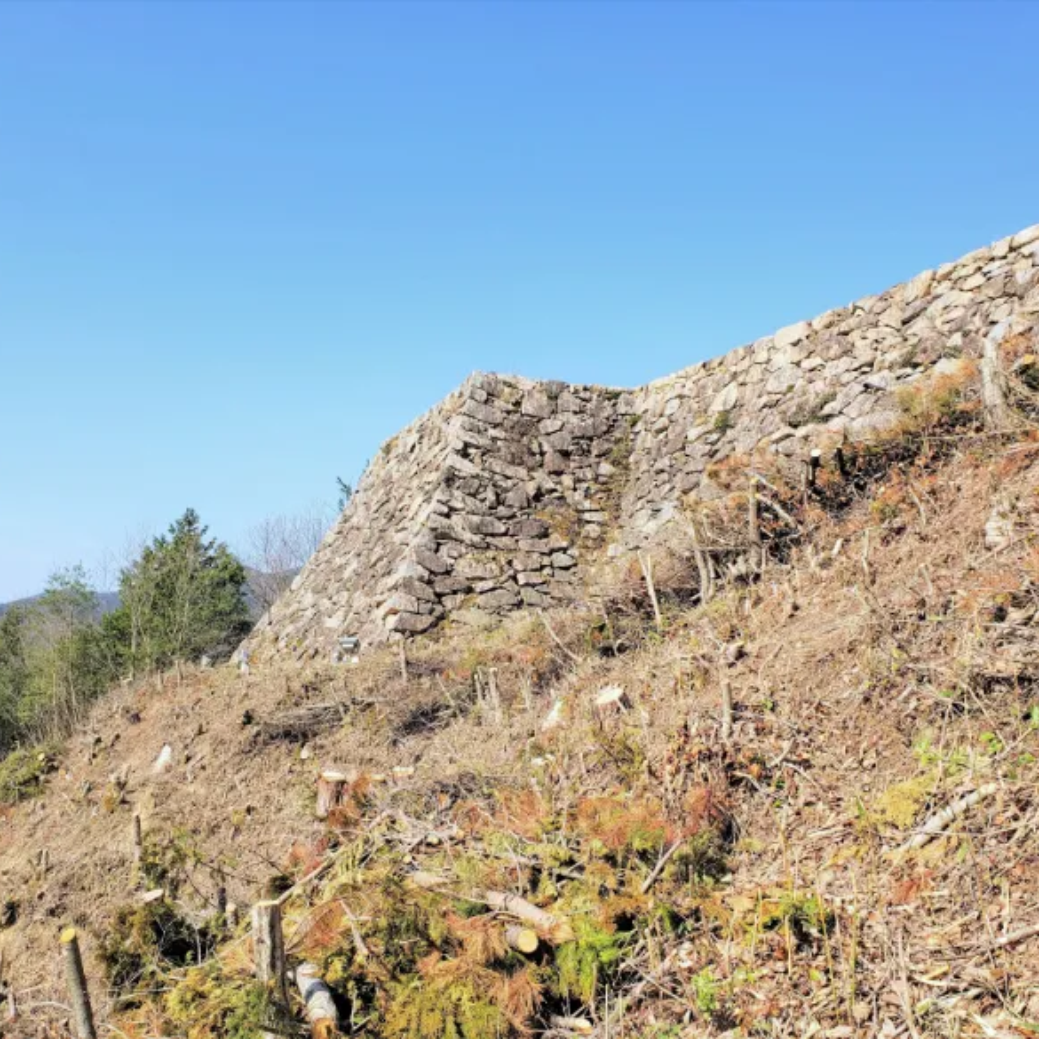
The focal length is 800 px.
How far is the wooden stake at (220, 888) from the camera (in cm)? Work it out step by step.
Edge pixels: (218, 866), (222, 917)
True size ≈ 35.3 cm
Size in pixels = √((222 - 218)² + (917 - 866)²) = 51 px
Distance from the camera = focal length × true size / size in pixels = 800 × 35.3 / 51 = 553.7 cm
